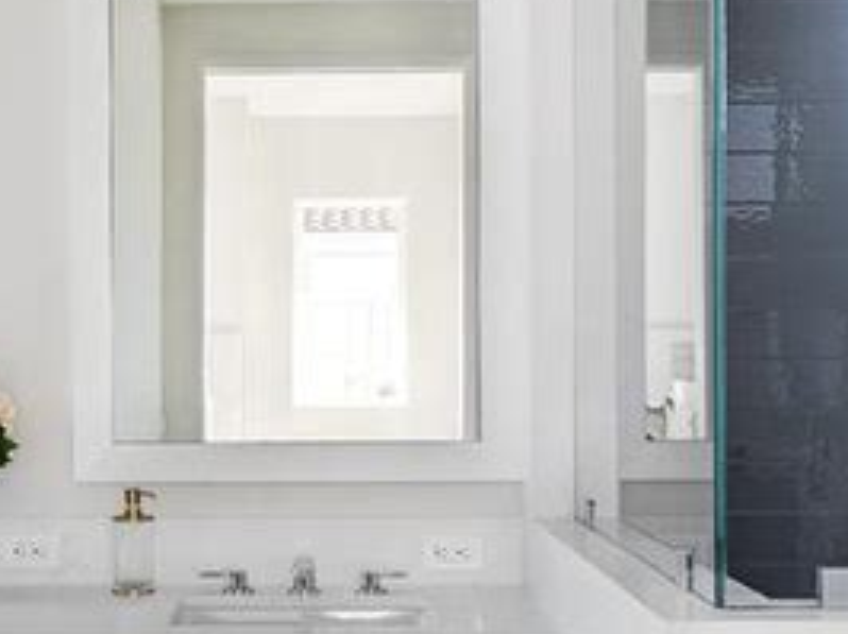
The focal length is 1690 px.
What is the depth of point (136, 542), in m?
3.102
